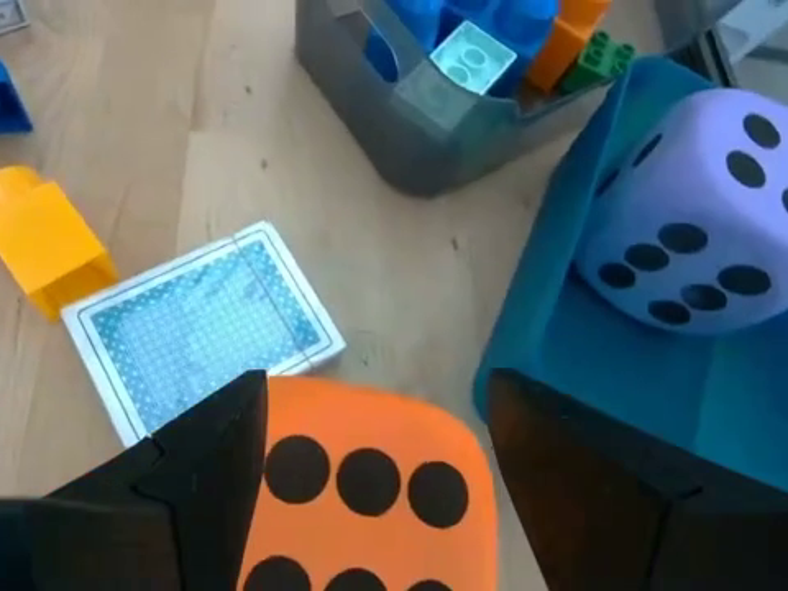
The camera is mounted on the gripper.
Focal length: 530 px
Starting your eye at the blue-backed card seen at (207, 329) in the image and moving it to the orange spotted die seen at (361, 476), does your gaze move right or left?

Right

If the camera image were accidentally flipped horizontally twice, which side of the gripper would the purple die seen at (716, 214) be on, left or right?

Right

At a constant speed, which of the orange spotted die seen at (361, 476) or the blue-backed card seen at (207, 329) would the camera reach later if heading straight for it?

The blue-backed card

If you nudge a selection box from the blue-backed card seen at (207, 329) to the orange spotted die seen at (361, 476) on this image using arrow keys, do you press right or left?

Right

